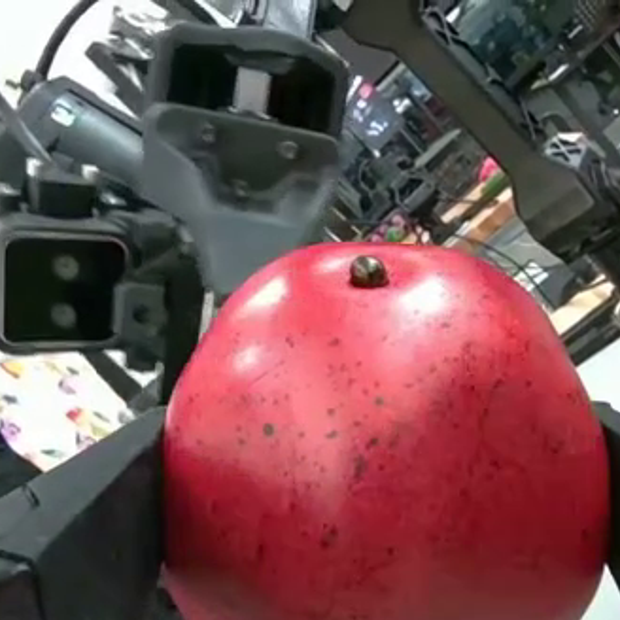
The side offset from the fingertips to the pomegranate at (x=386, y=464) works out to 0.4cm to the left.
